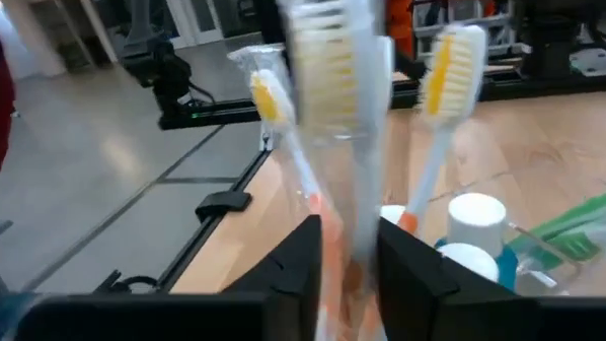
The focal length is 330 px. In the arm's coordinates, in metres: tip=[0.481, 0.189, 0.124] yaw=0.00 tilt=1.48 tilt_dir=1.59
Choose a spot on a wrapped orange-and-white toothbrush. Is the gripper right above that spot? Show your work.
Wrapped orange-and-white toothbrush: at (349, 200)
Spot straight below the gripper: (342, 226)
Error right in the image ≈ 0.004 m
Error up in the image ≈ -0.009 m (measured parallel to the ground, though from here the point appears above the landing spot)
Image right, in the arm's axes = (cos(yaw), sin(yaw)) = (cos(0.00), sin(0.00)) = (1.000, 0.000)
Image up, in the arm's axes = (-sin(yaw), cos(yaw)) = (0.000, 1.000)
Move = error right × image right + error up × image up = 0.004 × (1.000, 0.000) + (-0.009) × (0.000, 1.000) = (0.004, -0.009) m
Goal = tip + move = (0.481, 0.189) + (0.004, -0.009) = (0.485, 0.180) m
Distance to move = √(0.004² + (-0.009)²) = 0.010 m
Lined up (within 0.02 m)? 0.010 < 0.02, so yes
